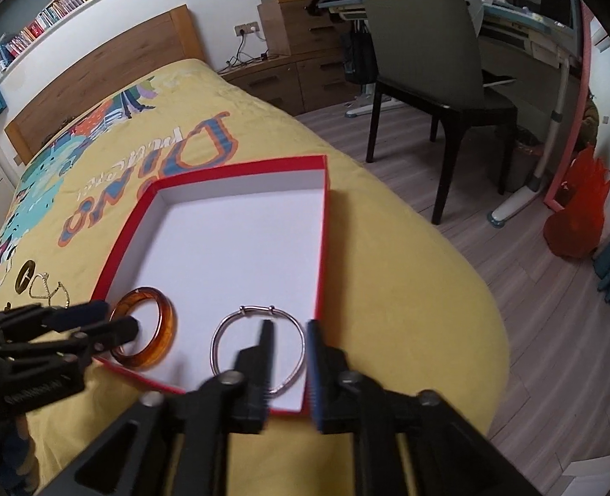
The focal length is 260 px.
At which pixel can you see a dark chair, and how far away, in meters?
[433, 59], 0.502 meters

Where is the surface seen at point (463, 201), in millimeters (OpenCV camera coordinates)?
(630, -189, 878)

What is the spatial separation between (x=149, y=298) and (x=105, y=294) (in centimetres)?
4.8

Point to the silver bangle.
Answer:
[226,334]

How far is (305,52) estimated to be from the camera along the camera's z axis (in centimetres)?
127.6

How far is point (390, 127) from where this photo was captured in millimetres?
1314

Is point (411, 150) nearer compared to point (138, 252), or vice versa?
point (138, 252)

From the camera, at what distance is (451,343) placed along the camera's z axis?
0.152m

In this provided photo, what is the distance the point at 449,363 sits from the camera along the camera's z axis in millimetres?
144

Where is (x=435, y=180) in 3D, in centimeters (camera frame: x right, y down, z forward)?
(55.7, -28.7, 98.0)

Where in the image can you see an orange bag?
[577,211]

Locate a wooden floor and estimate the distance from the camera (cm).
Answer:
(463, 177), 96.5 cm

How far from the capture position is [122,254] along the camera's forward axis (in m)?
0.217

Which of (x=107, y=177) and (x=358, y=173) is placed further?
(x=107, y=177)

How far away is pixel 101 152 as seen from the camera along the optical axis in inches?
22.42

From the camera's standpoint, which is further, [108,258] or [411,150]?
[411,150]

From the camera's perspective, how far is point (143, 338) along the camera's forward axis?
184mm

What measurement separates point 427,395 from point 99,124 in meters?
1.502

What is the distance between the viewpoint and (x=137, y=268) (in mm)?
233

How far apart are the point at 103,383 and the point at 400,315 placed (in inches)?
10.02
